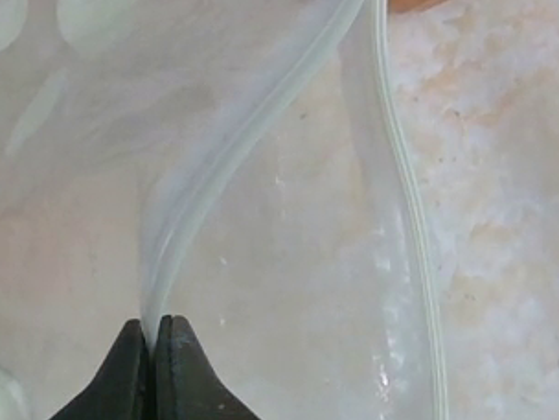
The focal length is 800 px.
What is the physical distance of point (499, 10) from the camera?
528 mm

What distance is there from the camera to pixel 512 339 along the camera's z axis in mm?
492

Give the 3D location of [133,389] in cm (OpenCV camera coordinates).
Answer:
(-2.0, 2.4, 10.6)

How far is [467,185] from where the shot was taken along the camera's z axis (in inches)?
19.42

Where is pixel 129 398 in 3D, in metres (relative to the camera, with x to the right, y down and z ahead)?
(-0.020, 0.024, 0.100)

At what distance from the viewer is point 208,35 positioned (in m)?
0.187

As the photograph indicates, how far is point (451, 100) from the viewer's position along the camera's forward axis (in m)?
0.497

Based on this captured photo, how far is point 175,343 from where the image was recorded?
12.8 centimetres

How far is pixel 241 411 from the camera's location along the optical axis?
100 millimetres

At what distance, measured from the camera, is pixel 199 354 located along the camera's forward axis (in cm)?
12.5

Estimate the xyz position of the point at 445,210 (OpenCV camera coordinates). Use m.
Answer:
(0.094, 0.001, 0.482)

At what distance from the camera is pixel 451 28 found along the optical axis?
50.5 cm
